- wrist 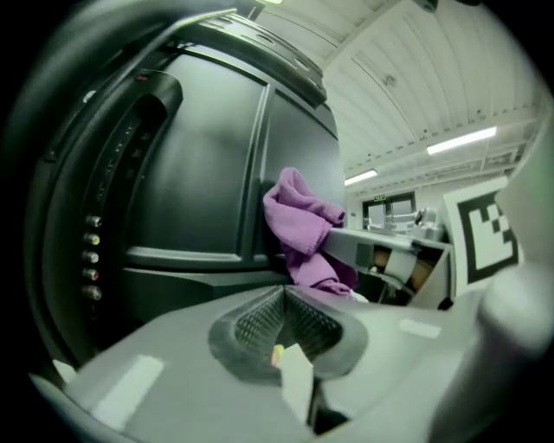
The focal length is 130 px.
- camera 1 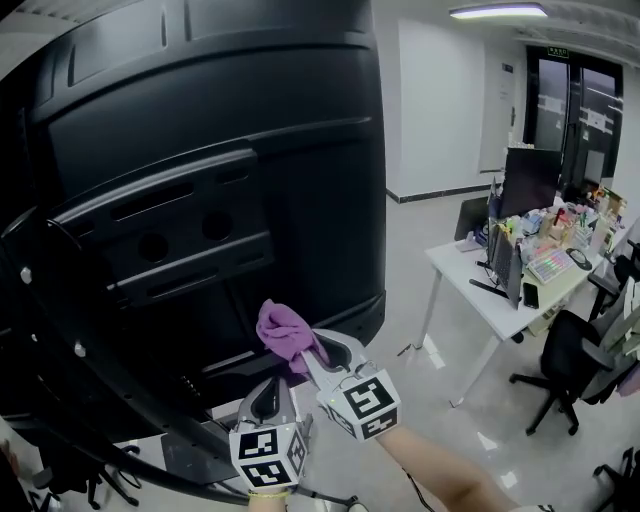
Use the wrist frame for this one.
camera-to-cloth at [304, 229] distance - 13 centimeters
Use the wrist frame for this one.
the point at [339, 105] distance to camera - 131 centimeters
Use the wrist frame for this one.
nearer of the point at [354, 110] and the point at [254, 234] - the point at [254, 234]
